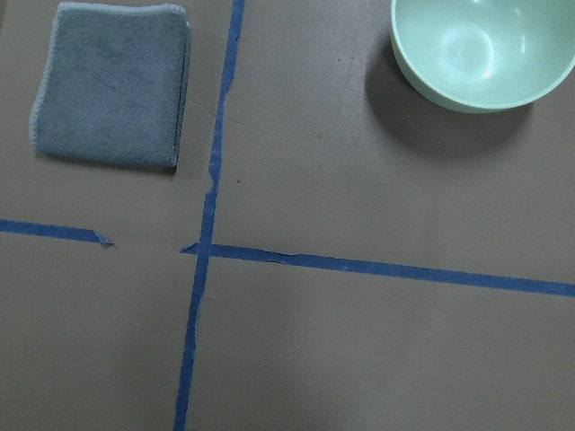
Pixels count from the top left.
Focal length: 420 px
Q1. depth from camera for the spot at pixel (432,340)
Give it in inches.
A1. 12.7

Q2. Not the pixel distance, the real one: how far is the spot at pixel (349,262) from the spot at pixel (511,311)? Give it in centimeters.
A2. 13.2

